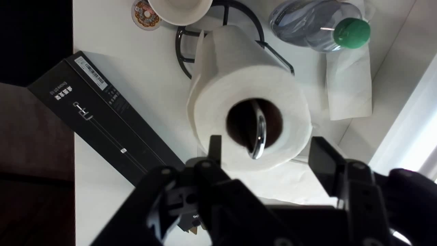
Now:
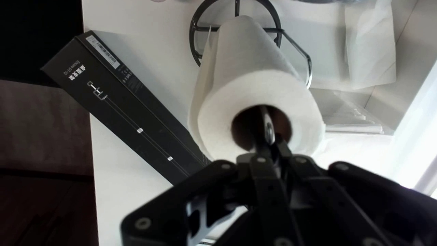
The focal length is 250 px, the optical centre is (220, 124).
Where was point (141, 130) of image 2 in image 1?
[125, 150]
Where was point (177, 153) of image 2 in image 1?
hidden
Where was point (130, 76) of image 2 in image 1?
[117, 97]
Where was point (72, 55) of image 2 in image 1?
[59, 77]
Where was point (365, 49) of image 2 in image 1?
[343, 84]
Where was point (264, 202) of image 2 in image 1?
on the gripper
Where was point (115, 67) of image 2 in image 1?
[102, 88]
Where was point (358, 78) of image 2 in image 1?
[337, 109]
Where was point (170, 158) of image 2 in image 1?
hidden
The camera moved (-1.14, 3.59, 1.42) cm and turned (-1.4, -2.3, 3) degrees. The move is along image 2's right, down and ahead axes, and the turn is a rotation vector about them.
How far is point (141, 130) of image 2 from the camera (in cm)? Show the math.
Match in image 1: (125, 150)
Lens distortion: small
Corrected for the turn = (125, 150) rotated by (1.4, 2.3, -3) degrees = (138, 148)
Disparity in y = 148 - 130 = 18 px
Pixels from centre = 148 - 124 = 24 px
Depth = (focal length × move down - pixels from centre × move ahead) / disparity = (250 × 3.59 - 24 × 1.42) / 18 = (897.5 - 34.08) / 18 = 863.42 / 18 = 48.0 cm
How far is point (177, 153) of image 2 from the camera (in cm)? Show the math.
Match in image 1: hidden, so can't triangulate
Depth by eye ≈ 51.4 cm
